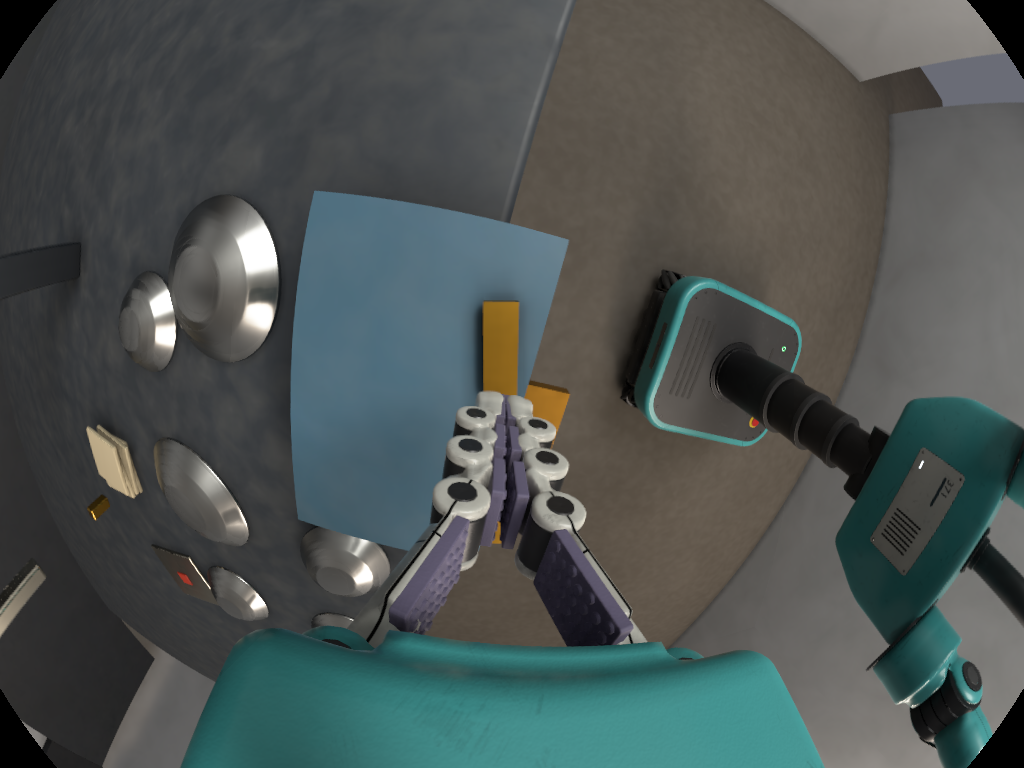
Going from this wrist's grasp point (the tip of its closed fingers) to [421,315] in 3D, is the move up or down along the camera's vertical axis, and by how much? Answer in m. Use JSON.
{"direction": "up", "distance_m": 0.061}

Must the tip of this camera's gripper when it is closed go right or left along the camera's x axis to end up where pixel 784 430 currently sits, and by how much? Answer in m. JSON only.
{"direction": "right", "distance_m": 0.643}

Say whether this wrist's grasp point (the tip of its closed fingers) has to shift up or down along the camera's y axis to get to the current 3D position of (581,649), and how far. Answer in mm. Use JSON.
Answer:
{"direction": "down", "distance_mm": 19}

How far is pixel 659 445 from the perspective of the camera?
4.301 feet

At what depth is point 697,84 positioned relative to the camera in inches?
32.88

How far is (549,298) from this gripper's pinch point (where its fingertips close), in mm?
96

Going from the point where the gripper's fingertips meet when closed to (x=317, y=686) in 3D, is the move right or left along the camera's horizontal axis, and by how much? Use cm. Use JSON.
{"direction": "left", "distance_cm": 1.7}

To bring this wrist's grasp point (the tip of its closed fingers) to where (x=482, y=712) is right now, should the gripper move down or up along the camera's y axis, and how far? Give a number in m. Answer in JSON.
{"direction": "down", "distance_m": 0.016}

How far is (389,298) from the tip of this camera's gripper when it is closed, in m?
0.113

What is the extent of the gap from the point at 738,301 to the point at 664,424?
0.432m

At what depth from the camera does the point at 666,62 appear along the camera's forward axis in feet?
2.653

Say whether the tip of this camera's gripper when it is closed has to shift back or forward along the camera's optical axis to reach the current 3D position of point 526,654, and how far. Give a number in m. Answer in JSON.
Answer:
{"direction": "back", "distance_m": 0.107}

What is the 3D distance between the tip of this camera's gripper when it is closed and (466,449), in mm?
42

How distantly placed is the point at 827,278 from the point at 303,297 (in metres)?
1.796

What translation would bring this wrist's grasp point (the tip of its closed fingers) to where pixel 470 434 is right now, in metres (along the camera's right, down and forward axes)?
(-0.010, -0.002, -0.020)

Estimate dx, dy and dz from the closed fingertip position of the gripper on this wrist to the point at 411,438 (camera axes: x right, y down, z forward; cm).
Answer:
(-6.3, 1.6, 8.7)

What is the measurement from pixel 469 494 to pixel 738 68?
5.480 ft

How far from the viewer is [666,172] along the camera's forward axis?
37.93 inches

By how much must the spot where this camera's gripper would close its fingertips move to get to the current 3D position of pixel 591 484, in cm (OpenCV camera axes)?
(31.9, 37.6, 120.9)

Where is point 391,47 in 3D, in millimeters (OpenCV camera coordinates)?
(-97, -271, 187)
